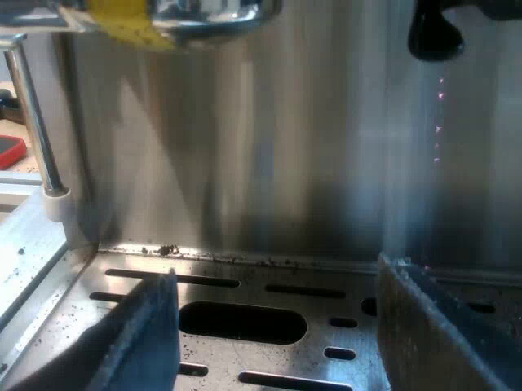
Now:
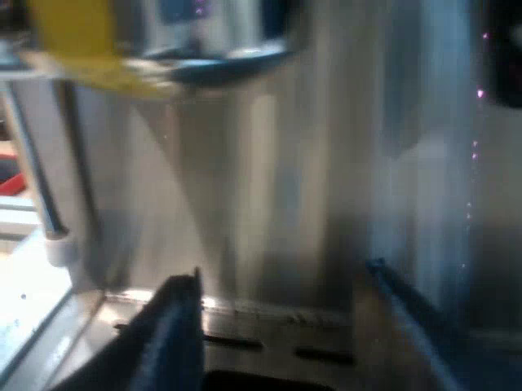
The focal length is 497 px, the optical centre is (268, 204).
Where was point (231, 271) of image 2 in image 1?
[210, 226]
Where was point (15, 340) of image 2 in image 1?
[16, 288]
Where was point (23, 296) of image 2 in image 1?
[21, 252]
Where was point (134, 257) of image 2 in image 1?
[124, 214]
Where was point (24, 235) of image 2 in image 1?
[16, 205]
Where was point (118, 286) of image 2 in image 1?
[110, 239]
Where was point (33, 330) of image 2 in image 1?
[32, 279]
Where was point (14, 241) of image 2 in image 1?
[5, 211]
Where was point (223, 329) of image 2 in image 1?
[203, 276]
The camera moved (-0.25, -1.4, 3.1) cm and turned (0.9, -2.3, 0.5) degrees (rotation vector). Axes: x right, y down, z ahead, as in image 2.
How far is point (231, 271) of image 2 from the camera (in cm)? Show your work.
In image 1: (210, 226)
Lens distortion: small
Without the rotation = (210, 226) rotated by (-0.9, 2.3, -0.5) degrees = (230, 234)
Shift in y = 234 − 271 = -37 px
Pixels from centre = 234 − 204 = 30 px
Depth = (focal length × move down − pixels from centre × move ahead) / shift = (497 × (-1.4) − 30 × 3.1) / (-37) = (-695.8 − 93) / (-37) = -788.8 / (-37) = 21.3 cm
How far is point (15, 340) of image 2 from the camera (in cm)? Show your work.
In image 1: (16, 288)
Lens distortion: small
Without the rotation = (16, 288) rotated by (-0.9, 2.3, -0.5) degrees = (41, 296)
Shift in y = 296 − 340 = -44 px
Pixels from centre = 296 − 204 = 92 px
Depth = (focal length × move down − pixels from centre × move ahead) / shift = (497 × (-1.4) − 92 × 3.1) / (-44) = (-695.8 − 285.2) / (-44) = -981 / (-44) = 22.3 cm
